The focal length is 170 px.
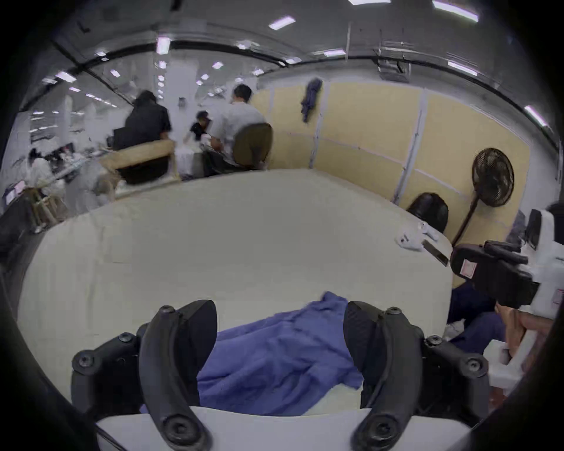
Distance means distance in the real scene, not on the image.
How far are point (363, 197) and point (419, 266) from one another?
54.9 centimetres

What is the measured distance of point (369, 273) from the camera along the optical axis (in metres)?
0.411

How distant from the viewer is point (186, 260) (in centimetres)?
37.2

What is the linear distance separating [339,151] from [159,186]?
154.7cm

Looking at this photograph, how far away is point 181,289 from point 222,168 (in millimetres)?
1295

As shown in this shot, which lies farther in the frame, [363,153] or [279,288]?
[363,153]

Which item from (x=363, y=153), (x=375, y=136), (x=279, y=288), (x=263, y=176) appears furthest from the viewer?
(x=363, y=153)

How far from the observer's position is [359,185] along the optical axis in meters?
1.381

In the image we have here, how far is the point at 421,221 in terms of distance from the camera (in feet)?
2.513

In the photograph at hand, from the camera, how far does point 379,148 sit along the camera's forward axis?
113.9 cm

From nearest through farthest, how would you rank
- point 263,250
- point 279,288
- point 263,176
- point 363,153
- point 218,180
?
point 279,288 → point 263,250 → point 218,180 → point 263,176 → point 363,153

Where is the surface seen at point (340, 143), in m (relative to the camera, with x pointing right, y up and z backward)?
(0.555, 0.799, -1.424)

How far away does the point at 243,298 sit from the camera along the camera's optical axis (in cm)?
31.9

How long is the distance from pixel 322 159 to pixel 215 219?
1.443m

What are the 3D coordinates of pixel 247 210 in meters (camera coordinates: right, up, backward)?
(-0.128, 0.059, -0.606)

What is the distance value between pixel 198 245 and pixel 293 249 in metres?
0.266

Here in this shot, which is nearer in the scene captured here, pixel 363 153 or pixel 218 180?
pixel 218 180

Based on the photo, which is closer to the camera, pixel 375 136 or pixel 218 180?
pixel 218 180

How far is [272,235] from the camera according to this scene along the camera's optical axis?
506mm

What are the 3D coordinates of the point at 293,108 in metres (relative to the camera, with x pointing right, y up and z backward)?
(0.133, 1.475, -1.743)

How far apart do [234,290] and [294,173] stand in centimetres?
94.8

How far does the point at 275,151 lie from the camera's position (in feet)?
7.217

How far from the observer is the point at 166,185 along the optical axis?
3.052ft
